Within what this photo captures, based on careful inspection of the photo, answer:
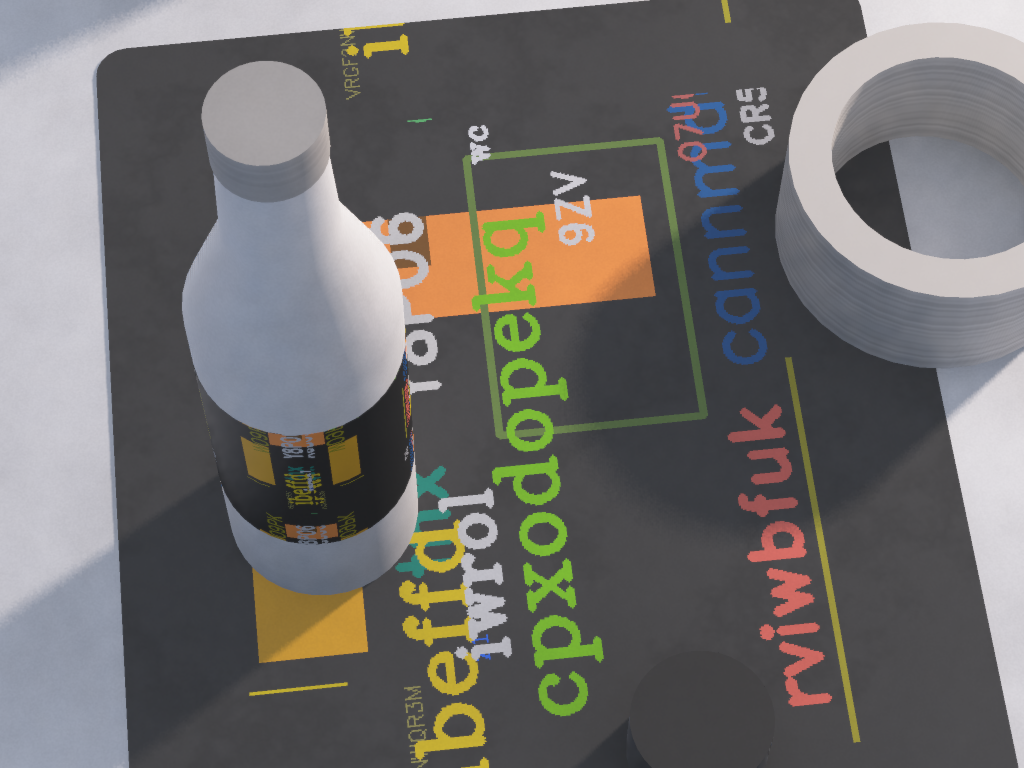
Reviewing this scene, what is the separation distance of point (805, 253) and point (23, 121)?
273 millimetres

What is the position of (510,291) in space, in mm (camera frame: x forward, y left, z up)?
(878, 1, 31)

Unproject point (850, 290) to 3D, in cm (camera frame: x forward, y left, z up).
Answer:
(84.2, -10.8, 3.0)

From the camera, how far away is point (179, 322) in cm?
87.3

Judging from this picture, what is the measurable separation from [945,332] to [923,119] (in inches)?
3.56

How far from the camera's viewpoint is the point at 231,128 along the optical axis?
0.635m

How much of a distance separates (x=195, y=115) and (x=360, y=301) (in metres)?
0.235

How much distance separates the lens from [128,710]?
2.663 feet

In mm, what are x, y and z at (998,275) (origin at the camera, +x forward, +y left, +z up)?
(826, -152, 34)

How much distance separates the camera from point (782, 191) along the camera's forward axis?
0.867 m

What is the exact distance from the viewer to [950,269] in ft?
2.714

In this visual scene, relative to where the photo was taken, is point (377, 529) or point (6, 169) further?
point (6, 169)

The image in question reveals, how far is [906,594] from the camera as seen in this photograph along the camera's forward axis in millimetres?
829

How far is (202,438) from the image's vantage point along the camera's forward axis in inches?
33.61

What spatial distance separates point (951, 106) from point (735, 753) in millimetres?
245

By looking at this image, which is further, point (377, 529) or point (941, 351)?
point (941, 351)

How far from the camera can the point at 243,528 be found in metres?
0.807

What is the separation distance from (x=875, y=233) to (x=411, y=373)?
0.157 metres

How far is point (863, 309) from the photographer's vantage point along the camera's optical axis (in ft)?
2.778

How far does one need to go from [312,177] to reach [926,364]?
29.0cm
